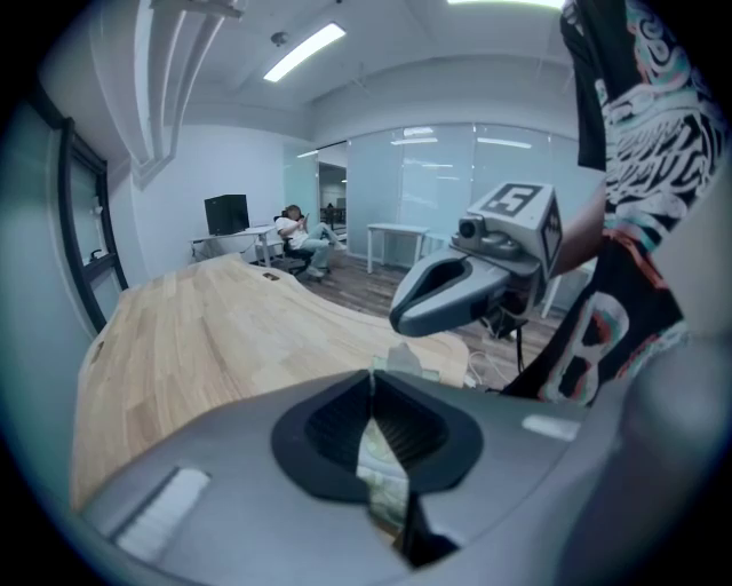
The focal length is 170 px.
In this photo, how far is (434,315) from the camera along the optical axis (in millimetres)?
96

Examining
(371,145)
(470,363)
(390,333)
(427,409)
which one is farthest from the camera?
(371,145)

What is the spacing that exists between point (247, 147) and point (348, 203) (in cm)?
210.4

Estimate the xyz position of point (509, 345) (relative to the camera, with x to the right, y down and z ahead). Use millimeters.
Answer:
(1295, 521, 1272)

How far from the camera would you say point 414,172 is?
7.783ft

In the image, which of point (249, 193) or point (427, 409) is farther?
point (249, 193)

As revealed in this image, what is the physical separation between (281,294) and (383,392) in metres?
0.49

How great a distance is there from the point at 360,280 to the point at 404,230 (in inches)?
36.31

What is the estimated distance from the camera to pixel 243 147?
1997 mm

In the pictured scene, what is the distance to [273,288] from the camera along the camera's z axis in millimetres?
536

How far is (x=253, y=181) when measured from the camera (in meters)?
2.38

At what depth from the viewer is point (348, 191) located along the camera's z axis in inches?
122.30

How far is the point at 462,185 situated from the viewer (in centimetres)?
208.6

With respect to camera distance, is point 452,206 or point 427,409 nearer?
point 427,409

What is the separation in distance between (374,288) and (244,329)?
1.95 m

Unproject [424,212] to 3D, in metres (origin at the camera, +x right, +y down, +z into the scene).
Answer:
(0.904, -1.195, 2.520)

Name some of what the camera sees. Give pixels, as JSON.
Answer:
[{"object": "greenish pack", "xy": [387, 462]}, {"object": "counter", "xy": [196, 332]}]

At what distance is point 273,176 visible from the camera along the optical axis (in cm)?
266.1
